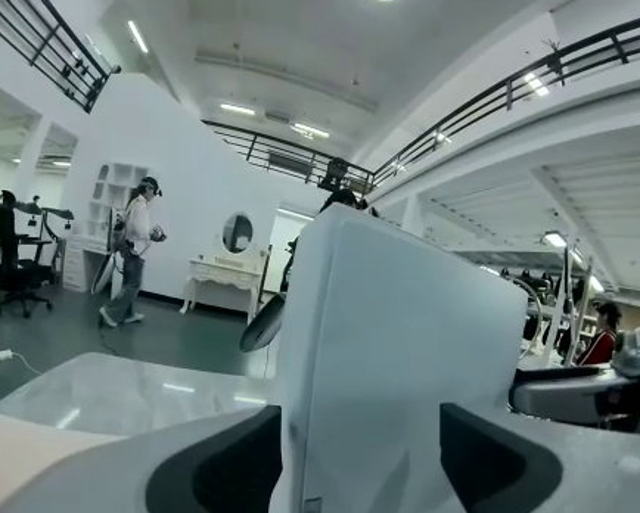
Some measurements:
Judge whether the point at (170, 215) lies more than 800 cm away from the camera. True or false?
false
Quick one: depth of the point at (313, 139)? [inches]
308.8 in
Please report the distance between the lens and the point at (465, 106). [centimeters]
245.6 cm
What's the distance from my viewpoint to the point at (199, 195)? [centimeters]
322.6 cm
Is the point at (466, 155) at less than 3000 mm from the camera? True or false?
true
